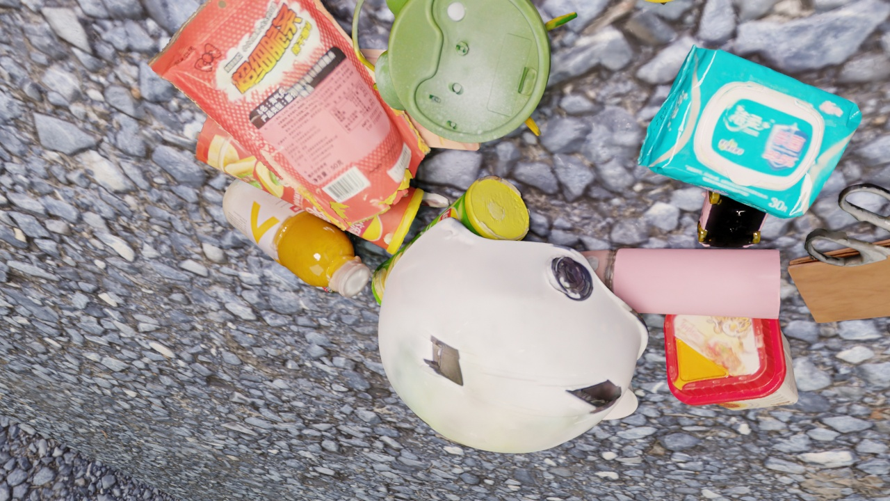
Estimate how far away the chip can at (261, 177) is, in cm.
62.5
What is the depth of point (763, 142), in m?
0.440
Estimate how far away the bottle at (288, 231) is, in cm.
66.3
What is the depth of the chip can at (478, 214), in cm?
68.4
